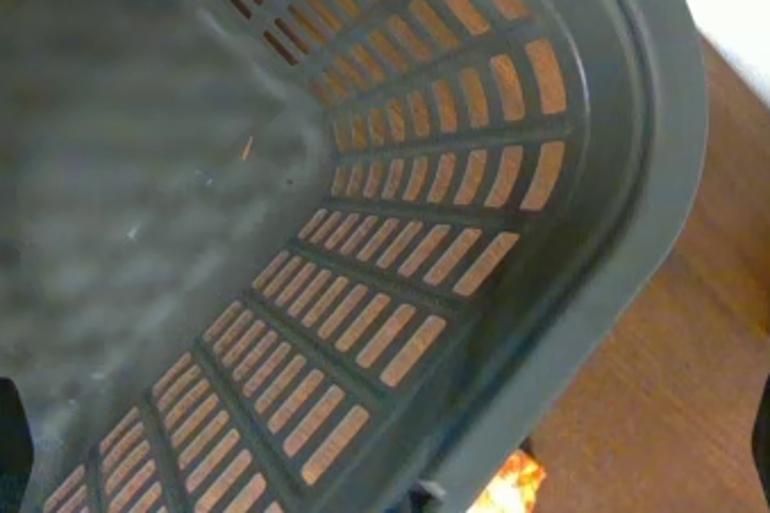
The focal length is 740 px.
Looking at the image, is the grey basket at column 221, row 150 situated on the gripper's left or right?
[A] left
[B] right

A

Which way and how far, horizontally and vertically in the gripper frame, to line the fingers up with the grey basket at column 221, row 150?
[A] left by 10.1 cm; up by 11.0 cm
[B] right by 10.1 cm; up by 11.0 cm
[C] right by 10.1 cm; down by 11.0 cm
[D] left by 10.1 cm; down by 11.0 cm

D

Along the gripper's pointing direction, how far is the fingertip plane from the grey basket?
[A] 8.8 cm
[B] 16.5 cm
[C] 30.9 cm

C

